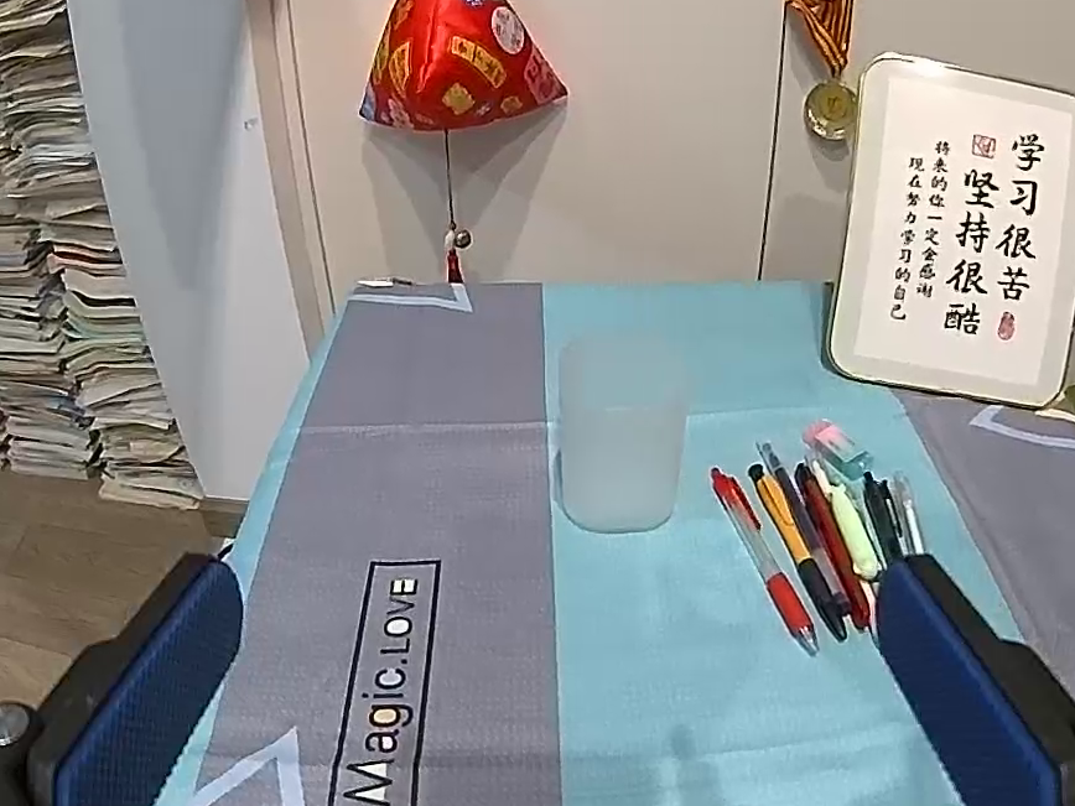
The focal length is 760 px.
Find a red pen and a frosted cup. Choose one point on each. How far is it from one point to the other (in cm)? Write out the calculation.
Red pen: at (733, 499), depth ≈ 43.3 cm
Frosted cup: at (623, 421), depth ≈ 37.2 cm
Difference across the image ≈ 8.8 cm
Depth difference = 43.3 − 37.2 = 6.1 cm
Total distance = √(difference across the image² + depth difference²) = √(8.8² + 6.1²) = 10.7 cm
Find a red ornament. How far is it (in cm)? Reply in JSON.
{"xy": [457, 58], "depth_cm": 60.9}
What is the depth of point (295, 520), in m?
0.416
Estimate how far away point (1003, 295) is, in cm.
48.9
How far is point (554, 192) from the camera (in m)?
0.825
